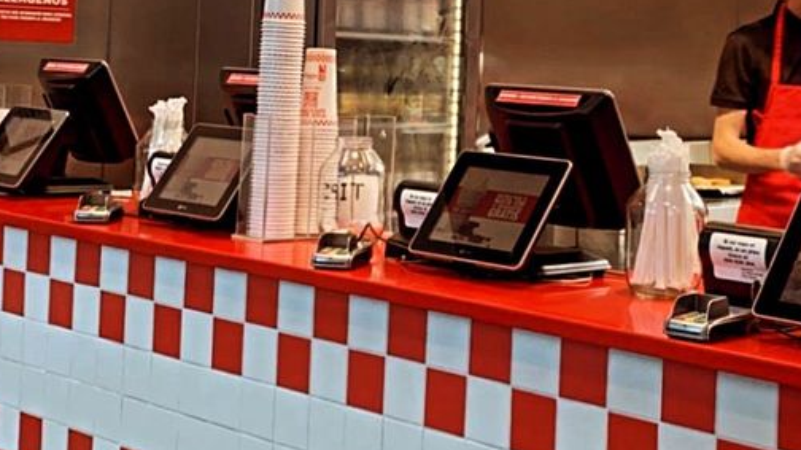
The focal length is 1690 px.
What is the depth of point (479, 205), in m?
2.39
